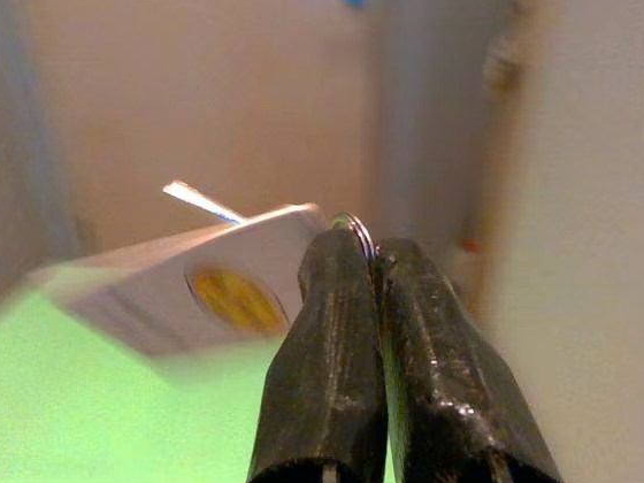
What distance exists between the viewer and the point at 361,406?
5.8cm

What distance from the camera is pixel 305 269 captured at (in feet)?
0.277

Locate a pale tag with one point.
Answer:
(191, 284)

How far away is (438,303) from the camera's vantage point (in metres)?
0.069

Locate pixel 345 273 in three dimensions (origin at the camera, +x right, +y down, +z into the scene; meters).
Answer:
(0.004, 0.005, 0.077)

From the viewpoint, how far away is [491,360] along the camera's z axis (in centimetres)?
6.3

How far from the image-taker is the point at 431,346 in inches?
2.46

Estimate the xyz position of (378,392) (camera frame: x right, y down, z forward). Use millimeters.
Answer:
(7, 19, 60)

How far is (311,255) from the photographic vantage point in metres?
0.086

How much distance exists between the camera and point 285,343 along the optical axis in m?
0.067

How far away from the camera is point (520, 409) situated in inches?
2.35

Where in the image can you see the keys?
(355, 230)
